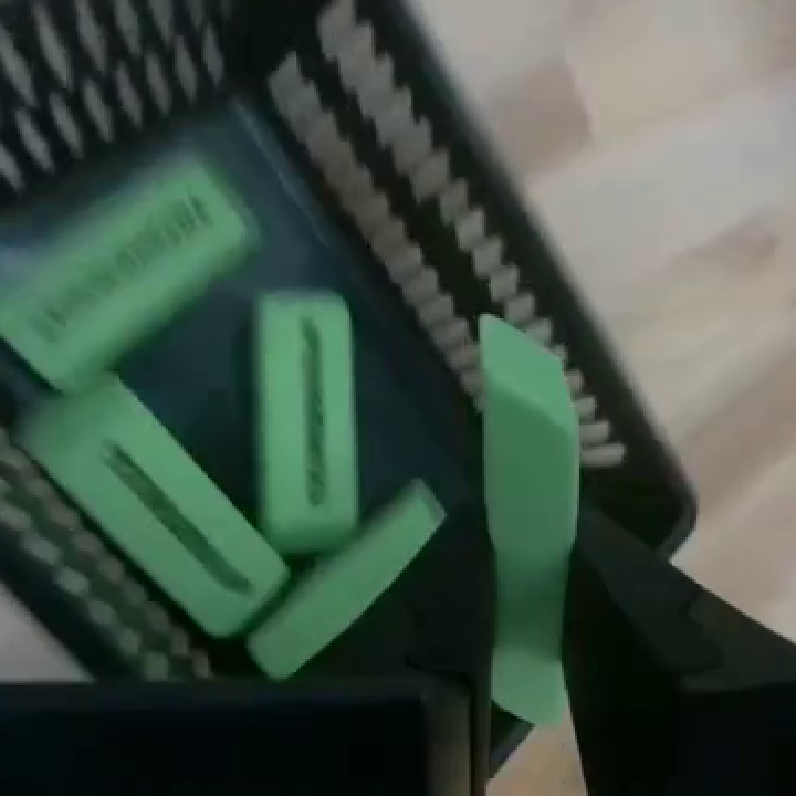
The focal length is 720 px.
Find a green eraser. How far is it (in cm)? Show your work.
Pixel: (98, 441)
Edge pixels: (59, 401), (258, 609)
Apparent size = √((258 - 59)² + (609 - 401)²) = 288 px
Real size ≈ 6.1 cm
Depth = focal length · real size / apparent size = 720 · 6.1 / 288 = 15.2 cm
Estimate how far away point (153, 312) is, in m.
0.154
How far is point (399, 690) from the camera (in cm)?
3.5
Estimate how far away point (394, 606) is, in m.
0.071
